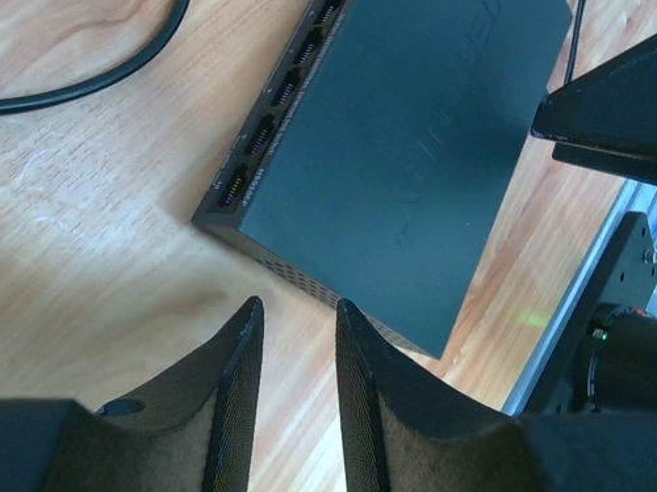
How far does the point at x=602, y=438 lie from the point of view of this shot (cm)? It's roughly 3.3 cm from the lens.
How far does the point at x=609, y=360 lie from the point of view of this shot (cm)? It's roughly 29.1 cm from the lens.
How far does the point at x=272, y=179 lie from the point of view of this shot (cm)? It's roughly 12.9 cm from the lens.
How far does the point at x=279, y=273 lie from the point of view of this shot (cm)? It's roughly 15.9 cm from the lens.
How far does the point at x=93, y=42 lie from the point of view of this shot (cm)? It's roughly 12.0 cm from the lens.
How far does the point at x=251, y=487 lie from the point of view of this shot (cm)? It's roughly 16.8 cm from the lens.
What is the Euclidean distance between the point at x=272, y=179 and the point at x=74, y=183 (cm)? ~4.8 cm
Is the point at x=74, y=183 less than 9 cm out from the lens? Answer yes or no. No
